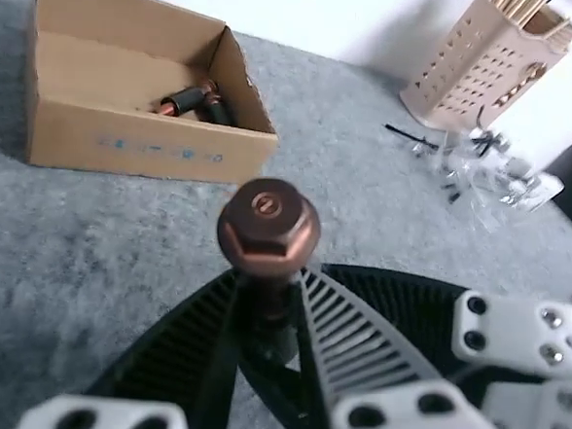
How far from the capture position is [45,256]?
0.230m

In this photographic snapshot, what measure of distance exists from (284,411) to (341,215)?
0.843 feet

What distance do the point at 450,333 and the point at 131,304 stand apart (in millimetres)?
168

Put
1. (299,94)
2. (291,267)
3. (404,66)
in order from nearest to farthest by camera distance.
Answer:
(291,267) < (299,94) < (404,66)

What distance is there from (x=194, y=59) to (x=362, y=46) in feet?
0.920

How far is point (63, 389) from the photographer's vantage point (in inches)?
7.72

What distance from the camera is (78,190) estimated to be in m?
0.265

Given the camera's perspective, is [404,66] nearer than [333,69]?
No

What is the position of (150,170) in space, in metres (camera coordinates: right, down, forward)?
(-0.091, -0.029, 0.293)

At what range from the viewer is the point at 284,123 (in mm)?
425

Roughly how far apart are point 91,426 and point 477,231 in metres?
0.464

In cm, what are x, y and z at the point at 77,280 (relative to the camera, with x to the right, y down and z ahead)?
(-10.8, 3.4, 23.0)

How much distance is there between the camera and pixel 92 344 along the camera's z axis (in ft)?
0.700

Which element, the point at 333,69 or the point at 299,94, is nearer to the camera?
the point at 299,94

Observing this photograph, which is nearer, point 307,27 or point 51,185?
point 51,185

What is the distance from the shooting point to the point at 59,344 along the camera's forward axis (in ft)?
0.677

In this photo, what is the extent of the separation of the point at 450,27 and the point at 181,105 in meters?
0.459

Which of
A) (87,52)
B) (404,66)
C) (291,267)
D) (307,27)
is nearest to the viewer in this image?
(291,267)

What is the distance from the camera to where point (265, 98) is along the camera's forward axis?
0.436 meters

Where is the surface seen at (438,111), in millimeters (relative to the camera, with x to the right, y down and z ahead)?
(198, -134, 572)

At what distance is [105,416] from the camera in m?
0.072

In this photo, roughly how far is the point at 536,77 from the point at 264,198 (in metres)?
0.606

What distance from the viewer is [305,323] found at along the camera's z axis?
102mm
